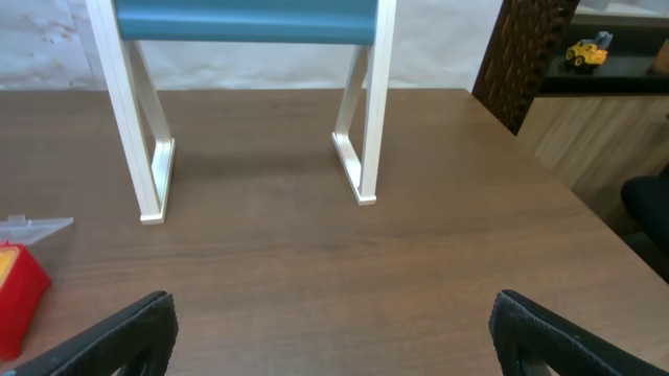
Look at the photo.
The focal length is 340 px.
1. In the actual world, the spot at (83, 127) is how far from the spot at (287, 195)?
About 36.5 centimeters.
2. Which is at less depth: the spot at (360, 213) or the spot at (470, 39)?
The spot at (360, 213).
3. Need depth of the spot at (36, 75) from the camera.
About 60.3 centimeters.
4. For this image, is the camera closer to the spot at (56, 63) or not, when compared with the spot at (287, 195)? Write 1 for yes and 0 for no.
0
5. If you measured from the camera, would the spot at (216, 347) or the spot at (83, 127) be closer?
The spot at (216, 347).
